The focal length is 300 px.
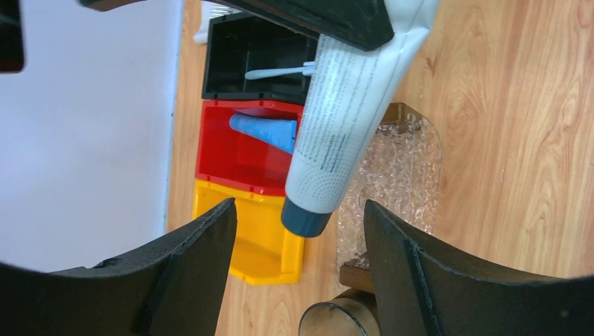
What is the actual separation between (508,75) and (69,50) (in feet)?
2.089

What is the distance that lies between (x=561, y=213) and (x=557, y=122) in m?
0.086

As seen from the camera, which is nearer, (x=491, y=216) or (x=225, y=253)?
(x=225, y=253)

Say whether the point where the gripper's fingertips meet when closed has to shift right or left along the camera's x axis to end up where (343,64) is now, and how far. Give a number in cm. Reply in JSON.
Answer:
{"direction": "right", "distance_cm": 1.8}

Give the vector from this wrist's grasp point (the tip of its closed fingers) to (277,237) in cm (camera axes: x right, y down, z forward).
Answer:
(-3.8, 8.7, 32.5)

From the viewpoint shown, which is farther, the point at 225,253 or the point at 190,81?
the point at 190,81

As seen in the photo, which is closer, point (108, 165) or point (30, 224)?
point (30, 224)

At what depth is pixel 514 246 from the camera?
303mm

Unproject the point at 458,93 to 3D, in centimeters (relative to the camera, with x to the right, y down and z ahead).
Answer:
(17.2, -8.6, 33.2)

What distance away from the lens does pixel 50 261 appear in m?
0.517

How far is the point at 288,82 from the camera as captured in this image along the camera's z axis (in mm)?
452

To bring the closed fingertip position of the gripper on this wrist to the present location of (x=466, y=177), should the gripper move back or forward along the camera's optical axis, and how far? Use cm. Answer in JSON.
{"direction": "forward", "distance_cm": 17.8}

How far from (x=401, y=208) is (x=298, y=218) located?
0.242m

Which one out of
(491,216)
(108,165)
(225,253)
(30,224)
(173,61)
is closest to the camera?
(225,253)

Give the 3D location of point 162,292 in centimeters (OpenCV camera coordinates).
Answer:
(-3.2, 2.8, 6.9)

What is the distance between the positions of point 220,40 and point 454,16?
324mm

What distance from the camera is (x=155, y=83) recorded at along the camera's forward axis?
0.622 m

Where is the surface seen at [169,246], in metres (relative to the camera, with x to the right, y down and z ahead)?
(-0.039, 0.022, 0.087)

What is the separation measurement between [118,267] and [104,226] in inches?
24.41

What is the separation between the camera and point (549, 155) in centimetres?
28.7

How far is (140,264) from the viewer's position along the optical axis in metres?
0.071

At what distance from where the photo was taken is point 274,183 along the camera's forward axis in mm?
434

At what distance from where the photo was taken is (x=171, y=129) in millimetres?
652

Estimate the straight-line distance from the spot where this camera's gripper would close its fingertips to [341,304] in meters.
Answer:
0.186

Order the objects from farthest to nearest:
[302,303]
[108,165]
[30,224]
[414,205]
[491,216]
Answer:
[108,165] → [30,224] → [302,303] → [414,205] → [491,216]

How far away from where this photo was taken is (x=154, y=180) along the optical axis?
2.125ft

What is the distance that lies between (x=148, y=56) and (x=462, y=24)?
22.09 inches
